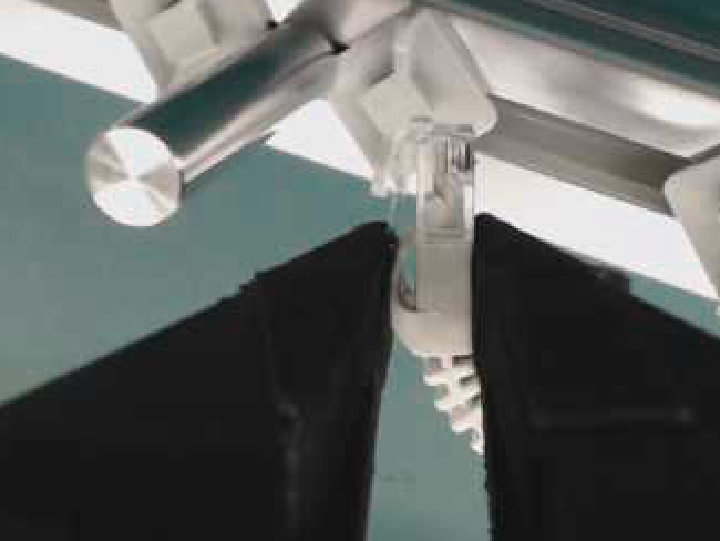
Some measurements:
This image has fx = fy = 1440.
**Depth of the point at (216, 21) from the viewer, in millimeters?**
203 millimeters

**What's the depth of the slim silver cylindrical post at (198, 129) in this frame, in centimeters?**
16.6 centimeters

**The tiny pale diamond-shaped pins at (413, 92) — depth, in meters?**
0.195 meters

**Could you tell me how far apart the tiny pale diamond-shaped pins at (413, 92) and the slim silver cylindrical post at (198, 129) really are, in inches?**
1.6 inches

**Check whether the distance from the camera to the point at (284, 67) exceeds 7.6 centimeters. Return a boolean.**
true

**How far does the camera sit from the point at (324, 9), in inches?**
7.9 inches

